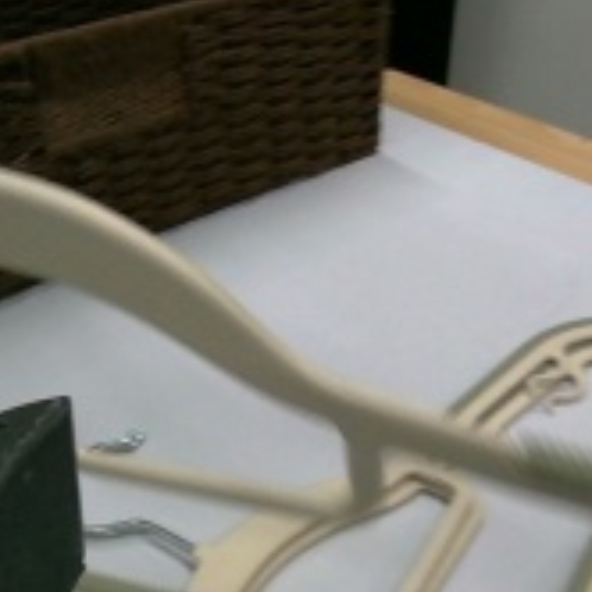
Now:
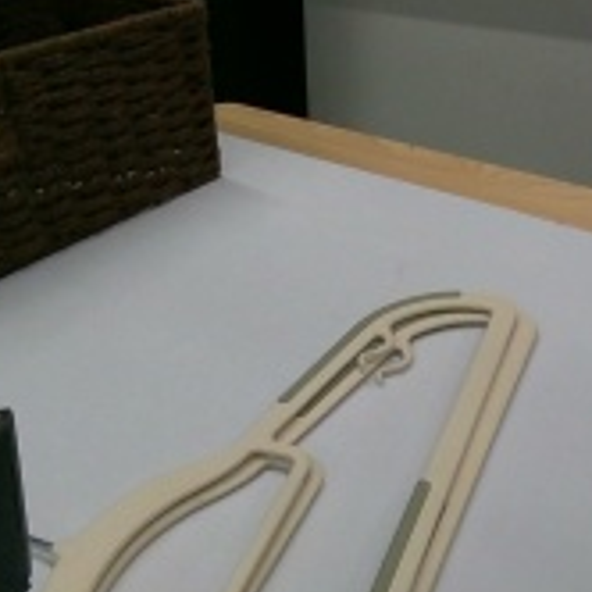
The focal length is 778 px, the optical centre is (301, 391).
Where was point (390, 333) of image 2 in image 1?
[563, 356]
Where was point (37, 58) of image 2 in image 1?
[215, 12]
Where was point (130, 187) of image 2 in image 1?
[287, 155]
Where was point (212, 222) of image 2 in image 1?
[368, 203]
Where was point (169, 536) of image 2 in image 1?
[315, 554]
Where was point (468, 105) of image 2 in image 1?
out of view
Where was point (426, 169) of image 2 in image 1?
out of view
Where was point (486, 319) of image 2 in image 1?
out of view
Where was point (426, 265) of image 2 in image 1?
out of view
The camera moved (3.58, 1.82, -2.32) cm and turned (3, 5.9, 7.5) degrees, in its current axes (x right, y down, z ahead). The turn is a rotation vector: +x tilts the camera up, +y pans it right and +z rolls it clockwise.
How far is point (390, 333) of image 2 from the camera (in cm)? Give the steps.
Same point in image 1: (563, 356)
Lens distortion: small
With the camera's turn undone = (563, 356) rotated by (-3, -5.9, -7.5) degrees = (472, 369)
Parallax in x = 472 - 390 = 82 px
Pixels from centre = 472 - 301 = 171 px
Depth = (focal length * move right - pixels from centre * move ahead) / parallax = (778 * 3.58 - 171 * (-2.32)) / 82 = (2785.24 - (-396.72)) / 82 = 3181.96 / 82 = 38.8 cm
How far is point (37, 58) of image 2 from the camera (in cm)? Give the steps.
Same point in image 1: (215, 12)
Lens distortion: small
With the camera's turn undone = (215, 12) rotated by (-3, -5.9, -7.5) degrees = (90, 74)
Parallax in x = 90 - 37 = 53 px
Pixels from centre = 90 - 301 = -211 px
Depth = (focal length * move right - pixels from centre * move ahead) / parallax = (778 * 3.58 - (-211) * (-2.32)) / 53 = (2785.24 - 489.52) / 53 = 2295.72 / 53 = 43.3 cm
